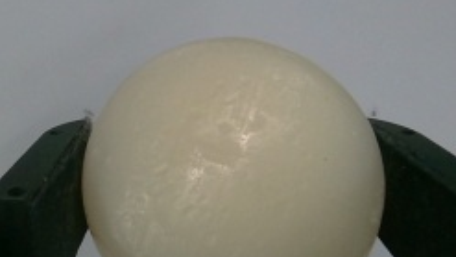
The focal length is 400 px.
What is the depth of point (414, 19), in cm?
22.9
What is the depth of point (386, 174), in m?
0.085
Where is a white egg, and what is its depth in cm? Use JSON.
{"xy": [233, 180], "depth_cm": 7.2}
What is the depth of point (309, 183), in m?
0.073
